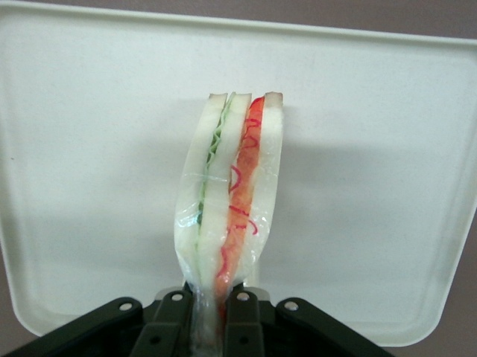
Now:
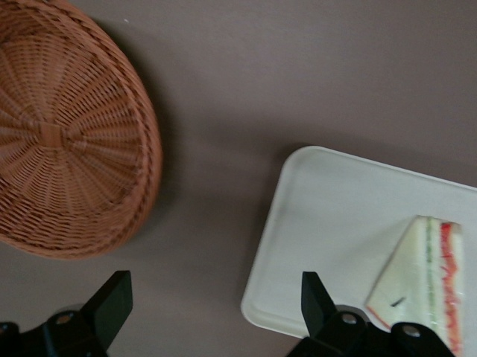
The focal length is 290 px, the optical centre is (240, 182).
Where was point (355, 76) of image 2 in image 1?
out of view
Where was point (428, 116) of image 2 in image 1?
out of view
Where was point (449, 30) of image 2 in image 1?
out of view
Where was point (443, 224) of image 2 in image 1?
[253, 101]
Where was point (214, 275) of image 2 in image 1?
out of view
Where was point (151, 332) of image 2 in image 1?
out of view
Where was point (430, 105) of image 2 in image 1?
out of view
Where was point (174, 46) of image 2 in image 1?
out of view
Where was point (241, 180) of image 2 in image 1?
out of view
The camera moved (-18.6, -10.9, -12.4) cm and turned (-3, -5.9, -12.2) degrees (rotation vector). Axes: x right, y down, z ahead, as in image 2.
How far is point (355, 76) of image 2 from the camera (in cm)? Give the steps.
Same point in image 1: out of view, so can't triangulate
Estimated depth ≈ 29.4 cm
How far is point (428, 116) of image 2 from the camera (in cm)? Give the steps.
Same point in image 1: out of view, so can't triangulate
Estimated depth ≈ 29.7 cm
